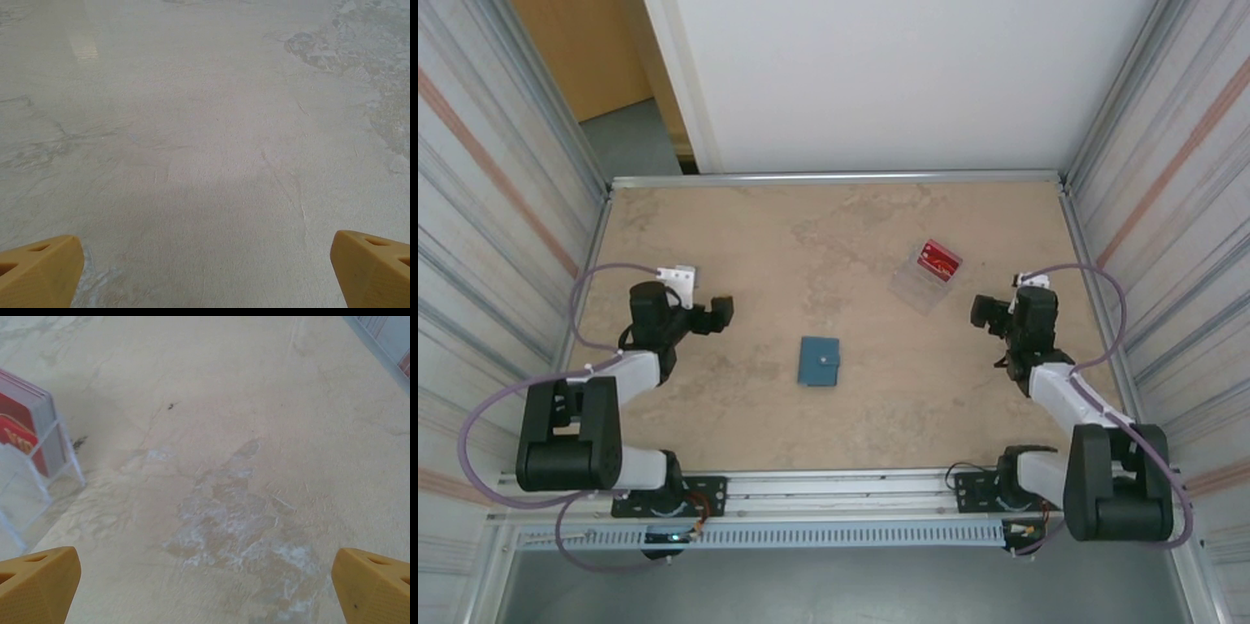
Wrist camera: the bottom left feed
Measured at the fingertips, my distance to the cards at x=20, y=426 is 0.149 m.
